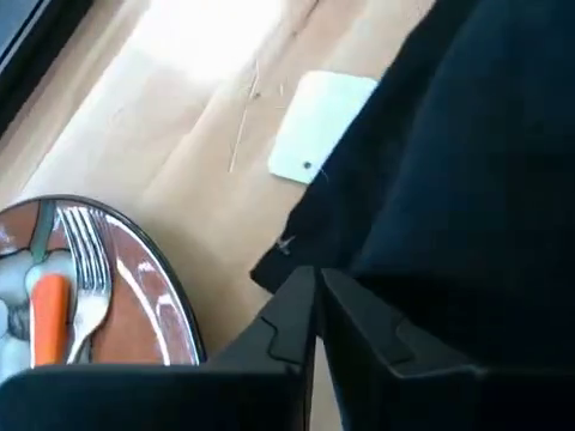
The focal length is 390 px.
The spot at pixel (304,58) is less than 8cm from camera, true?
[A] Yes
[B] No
B

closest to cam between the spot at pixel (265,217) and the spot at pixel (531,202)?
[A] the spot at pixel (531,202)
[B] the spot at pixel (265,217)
A

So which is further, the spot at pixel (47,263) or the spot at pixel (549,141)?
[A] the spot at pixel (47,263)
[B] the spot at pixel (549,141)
A

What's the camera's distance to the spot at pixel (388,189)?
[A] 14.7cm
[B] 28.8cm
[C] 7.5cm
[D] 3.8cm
A

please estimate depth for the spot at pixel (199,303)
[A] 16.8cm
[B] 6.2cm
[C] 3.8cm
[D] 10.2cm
A

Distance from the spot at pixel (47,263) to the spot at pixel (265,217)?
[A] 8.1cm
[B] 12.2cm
B

